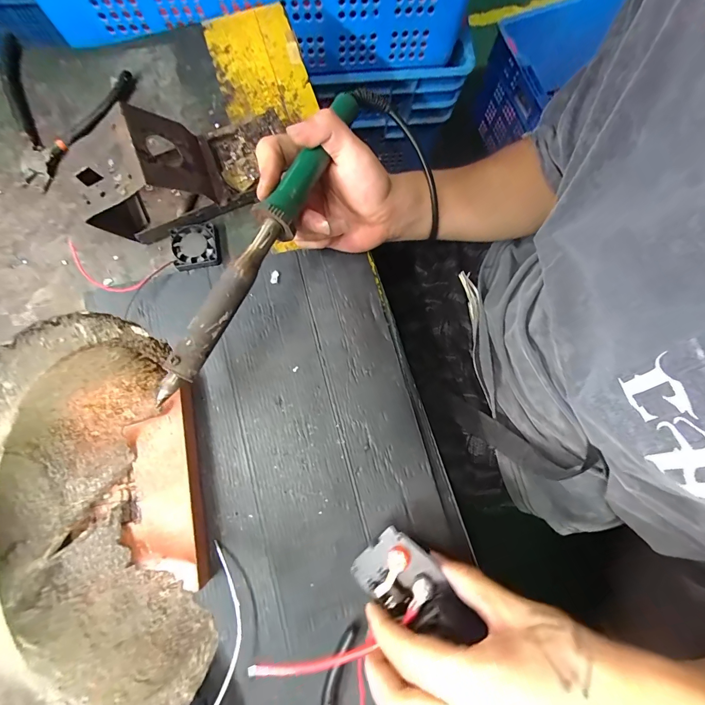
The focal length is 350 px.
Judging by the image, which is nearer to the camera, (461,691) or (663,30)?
(461,691)

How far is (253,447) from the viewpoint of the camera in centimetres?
29.8

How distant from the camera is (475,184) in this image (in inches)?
13.58

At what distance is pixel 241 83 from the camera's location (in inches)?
14.22

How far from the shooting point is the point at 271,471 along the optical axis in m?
0.295

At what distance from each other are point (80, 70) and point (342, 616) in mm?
577

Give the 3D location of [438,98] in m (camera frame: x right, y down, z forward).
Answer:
(0.142, -0.421, 0.579)

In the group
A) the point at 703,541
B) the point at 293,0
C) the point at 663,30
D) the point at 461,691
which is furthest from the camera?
the point at 293,0

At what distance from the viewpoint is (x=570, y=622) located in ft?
0.651

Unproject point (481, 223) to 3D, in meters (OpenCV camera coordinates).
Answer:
(0.132, -0.132, 0.357)

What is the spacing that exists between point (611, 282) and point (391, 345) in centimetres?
17.7

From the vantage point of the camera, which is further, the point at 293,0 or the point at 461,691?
the point at 293,0

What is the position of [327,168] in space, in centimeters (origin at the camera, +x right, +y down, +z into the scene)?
(-1.9, -14.3, 27.0)

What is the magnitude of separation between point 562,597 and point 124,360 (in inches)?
18.32

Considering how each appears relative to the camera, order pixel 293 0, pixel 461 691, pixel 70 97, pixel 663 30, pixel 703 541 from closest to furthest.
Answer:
pixel 461 691 < pixel 663 30 < pixel 703 541 < pixel 70 97 < pixel 293 0

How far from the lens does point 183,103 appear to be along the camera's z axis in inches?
14.28

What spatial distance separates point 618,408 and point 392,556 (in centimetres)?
18.9

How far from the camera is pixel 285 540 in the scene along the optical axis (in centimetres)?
28.6

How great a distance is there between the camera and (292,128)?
0.799 ft

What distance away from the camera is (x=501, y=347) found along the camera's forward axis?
1.212 feet

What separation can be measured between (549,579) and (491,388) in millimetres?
216

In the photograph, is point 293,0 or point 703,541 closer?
point 703,541

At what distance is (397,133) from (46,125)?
509mm
